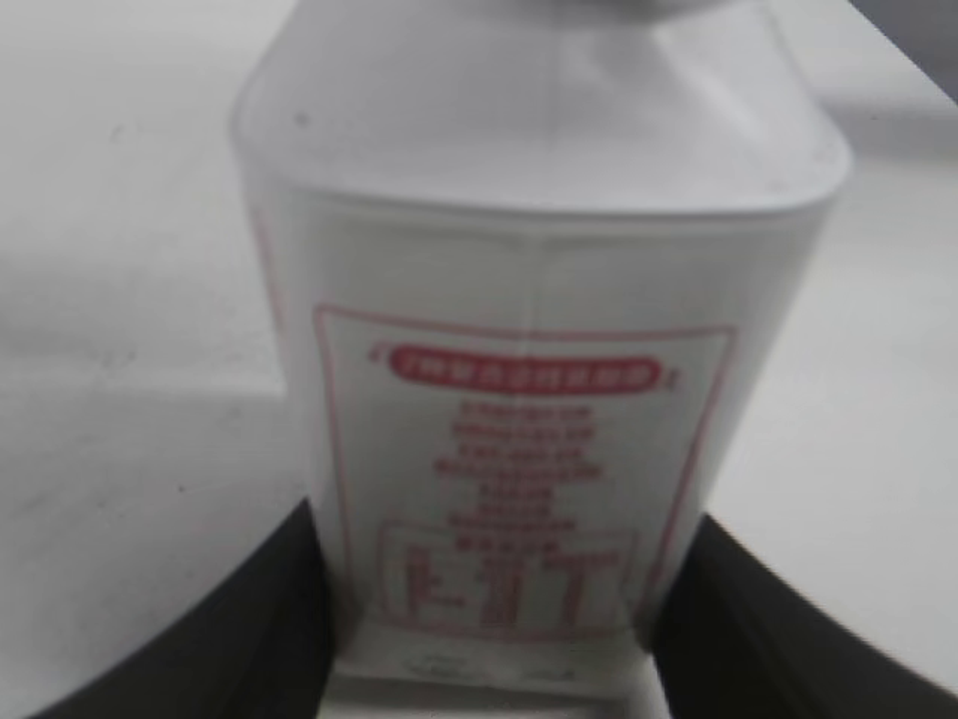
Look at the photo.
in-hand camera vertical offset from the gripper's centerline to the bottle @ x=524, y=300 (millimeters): 51 up
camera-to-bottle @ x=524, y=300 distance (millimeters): 72
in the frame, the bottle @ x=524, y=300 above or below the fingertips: above
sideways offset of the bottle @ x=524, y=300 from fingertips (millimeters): 2 right
